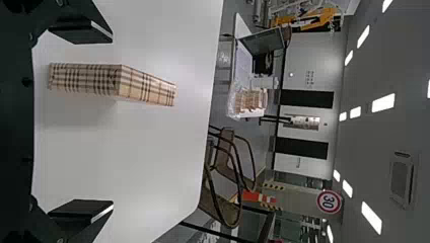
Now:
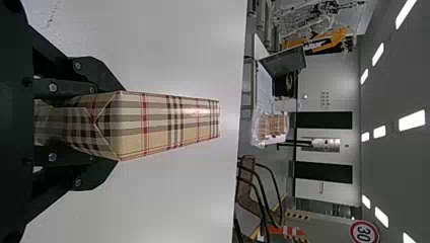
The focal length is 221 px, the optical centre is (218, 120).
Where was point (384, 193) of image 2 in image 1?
[352, 168]
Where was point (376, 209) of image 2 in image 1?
[344, 181]
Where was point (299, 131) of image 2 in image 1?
[283, 108]
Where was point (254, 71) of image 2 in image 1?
[233, 49]
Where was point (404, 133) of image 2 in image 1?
[375, 114]
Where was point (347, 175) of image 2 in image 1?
[323, 152]
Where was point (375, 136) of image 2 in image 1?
[351, 116]
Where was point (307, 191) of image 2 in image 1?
[285, 165]
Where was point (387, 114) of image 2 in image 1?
[364, 96]
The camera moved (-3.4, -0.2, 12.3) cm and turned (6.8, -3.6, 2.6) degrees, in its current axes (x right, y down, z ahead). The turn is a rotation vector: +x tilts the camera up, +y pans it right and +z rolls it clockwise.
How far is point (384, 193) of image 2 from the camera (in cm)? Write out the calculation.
In image 1: (352, 168)
Lens distortion: small
Corrected for the turn = (352, 168) rotated by (-6.8, 3.6, -2.6) degrees = (380, 192)
Shift in x = 380 - 384 = -4 px, too small to triangulate
Estimated depth ≈ 588.6 cm
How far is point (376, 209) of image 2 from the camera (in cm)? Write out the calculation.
In image 1: (344, 181)
Lens distortion: small
Corrected for the turn = (344, 181) rotated by (-6.8, 3.6, -2.6) degrees = (372, 207)
Shift in x = 372 - 376 = -4 px, too small to triangulate
Estimated depth ≈ 653.0 cm
